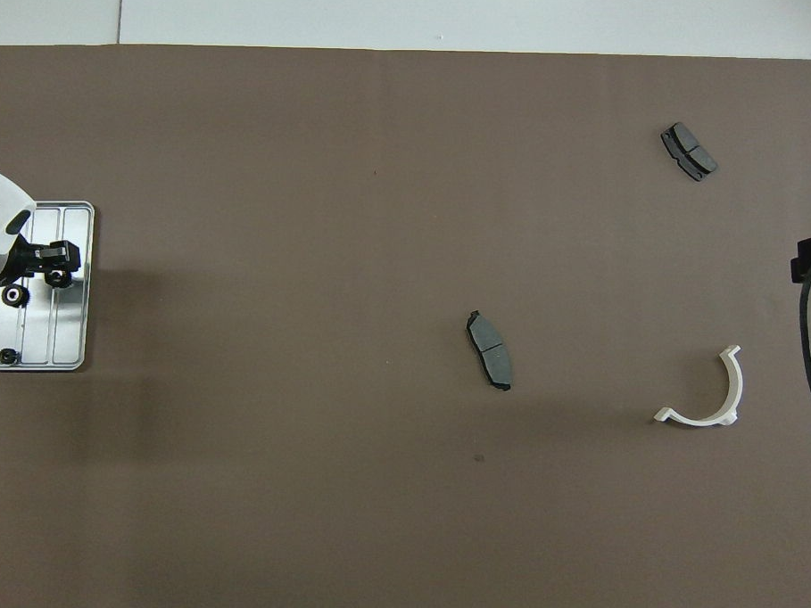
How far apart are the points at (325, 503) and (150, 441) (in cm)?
25.8
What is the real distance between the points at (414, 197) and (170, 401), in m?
0.453
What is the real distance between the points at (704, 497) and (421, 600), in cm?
41.7
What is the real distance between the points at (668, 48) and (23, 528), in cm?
115.8
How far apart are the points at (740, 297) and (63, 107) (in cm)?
103.8
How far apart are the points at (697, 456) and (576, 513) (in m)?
0.187
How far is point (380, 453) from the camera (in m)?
0.851
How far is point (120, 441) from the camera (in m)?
0.846
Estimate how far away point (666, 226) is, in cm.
89.4
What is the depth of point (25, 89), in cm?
92.4
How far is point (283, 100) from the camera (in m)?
0.922
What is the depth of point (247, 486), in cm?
84.6
